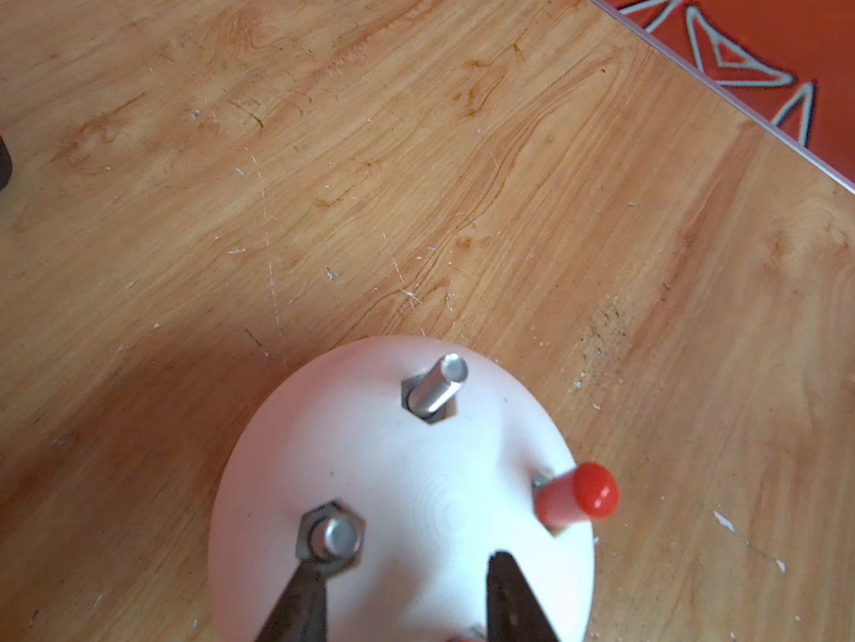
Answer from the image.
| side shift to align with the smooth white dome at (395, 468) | 0.001 metres left |
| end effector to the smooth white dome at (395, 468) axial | 0.029 metres |
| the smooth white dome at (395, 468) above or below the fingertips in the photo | above |
